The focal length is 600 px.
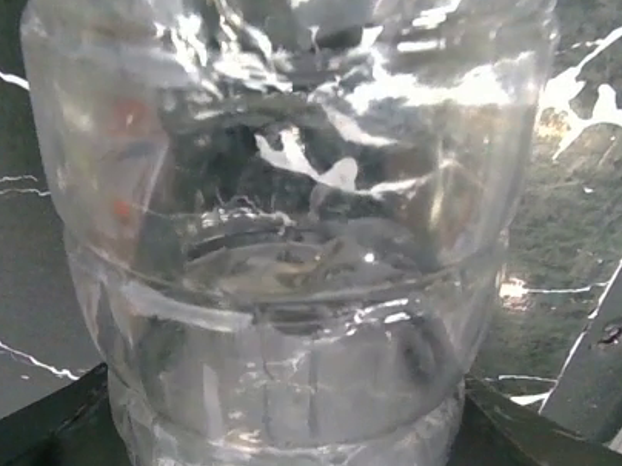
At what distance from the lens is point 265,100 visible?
68mm

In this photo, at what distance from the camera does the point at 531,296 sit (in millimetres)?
140

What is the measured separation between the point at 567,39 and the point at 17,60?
100 millimetres

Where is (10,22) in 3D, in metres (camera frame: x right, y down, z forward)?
(-0.054, -0.038, 0.109)

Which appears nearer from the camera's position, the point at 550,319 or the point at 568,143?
the point at 568,143

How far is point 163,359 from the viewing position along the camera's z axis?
81mm

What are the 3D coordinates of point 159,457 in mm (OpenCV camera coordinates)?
(-24, 35, 90)

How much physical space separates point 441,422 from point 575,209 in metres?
0.062

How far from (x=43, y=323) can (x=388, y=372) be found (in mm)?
100

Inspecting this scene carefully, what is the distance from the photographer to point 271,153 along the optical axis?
0.071 m

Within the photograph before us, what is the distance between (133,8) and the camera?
0.234 feet

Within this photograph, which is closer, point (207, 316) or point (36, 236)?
point (207, 316)

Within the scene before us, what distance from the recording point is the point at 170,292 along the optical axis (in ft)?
0.254

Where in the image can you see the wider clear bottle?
(282, 260)

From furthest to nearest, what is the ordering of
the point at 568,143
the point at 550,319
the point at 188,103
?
the point at 550,319
the point at 568,143
the point at 188,103

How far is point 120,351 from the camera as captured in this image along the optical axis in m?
0.086

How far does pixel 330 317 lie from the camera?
0.245 ft
